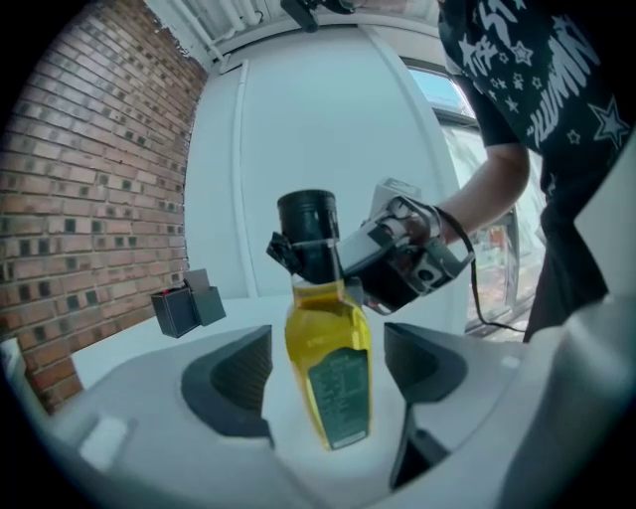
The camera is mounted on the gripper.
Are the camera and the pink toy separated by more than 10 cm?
No pink toy in this image
How much depth separates the spot at pixel (385, 254) from the spot at pixel (233, 157)?
Approx. 42.8 cm
Where in the image do you see a bottle, and how far from the camera (in centimeters)?
(327, 357), 6.9 cm
